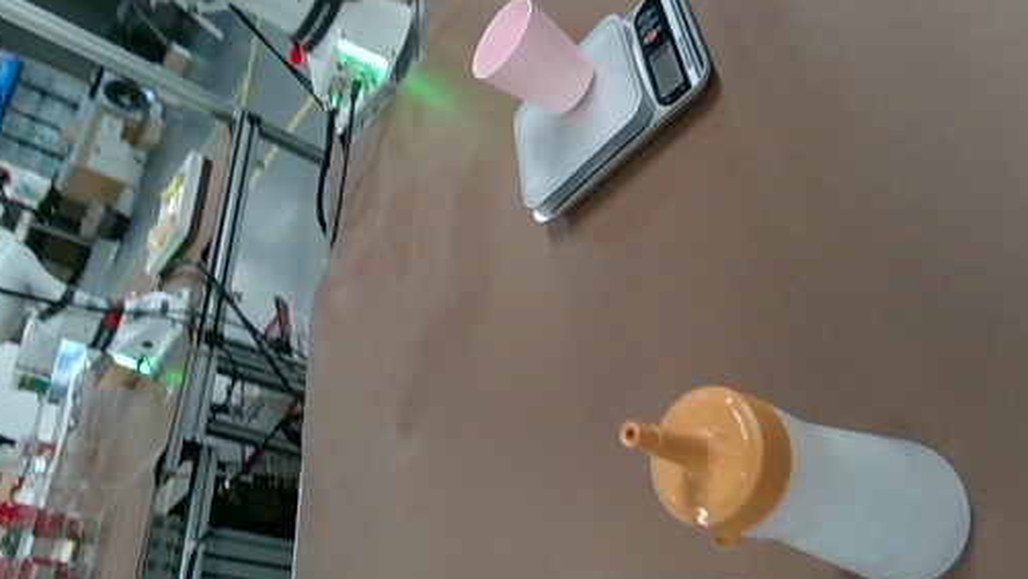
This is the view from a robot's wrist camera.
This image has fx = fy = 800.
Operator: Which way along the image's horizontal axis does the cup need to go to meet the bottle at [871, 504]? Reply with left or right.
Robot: right
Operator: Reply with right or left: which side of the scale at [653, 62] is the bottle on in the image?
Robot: right
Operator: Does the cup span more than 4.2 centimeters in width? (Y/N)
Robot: Y
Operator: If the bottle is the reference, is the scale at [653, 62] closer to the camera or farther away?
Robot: farther
